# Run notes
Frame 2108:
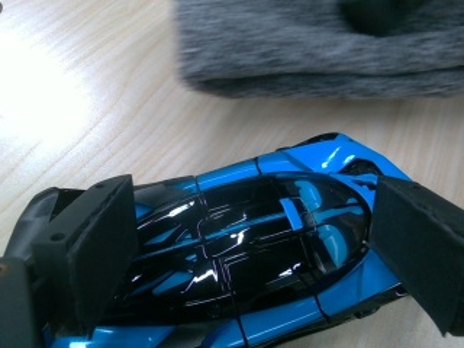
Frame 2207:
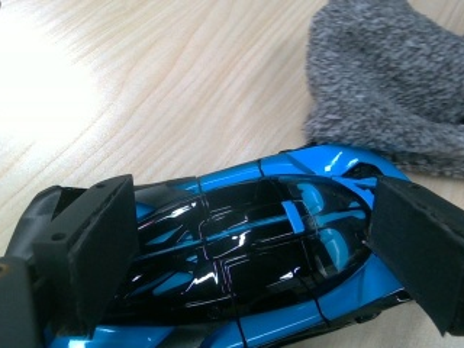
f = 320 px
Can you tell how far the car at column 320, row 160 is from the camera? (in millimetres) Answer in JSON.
{"result_mm": 121}
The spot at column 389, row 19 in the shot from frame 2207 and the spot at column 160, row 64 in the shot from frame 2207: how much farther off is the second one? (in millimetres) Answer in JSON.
{"result_mm": 51}
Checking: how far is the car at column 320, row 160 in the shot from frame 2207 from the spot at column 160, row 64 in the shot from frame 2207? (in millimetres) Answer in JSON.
{"result_mm": 122}
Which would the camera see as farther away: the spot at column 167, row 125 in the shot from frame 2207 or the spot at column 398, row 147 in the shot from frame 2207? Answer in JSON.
{"result": "spot at column 167, row 125 in the shot from frame 2207"}
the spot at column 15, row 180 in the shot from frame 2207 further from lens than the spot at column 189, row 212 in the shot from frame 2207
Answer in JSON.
{"result": true}
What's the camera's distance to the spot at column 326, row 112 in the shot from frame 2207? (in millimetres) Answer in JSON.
{"result_mm": 135}
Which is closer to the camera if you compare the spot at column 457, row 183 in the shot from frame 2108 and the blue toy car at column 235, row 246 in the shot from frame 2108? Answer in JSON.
{"result": "blue toy car at column 235, row 246 in the shot from frame 2108"}
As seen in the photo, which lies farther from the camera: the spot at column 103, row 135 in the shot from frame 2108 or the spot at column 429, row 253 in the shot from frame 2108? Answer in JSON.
{"result": "spot at column 103, row 135 in the shot from frame 2108"}
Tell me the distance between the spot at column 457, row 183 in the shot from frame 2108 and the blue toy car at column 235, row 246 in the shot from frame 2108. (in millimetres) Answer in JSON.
{"result_mm": 118}
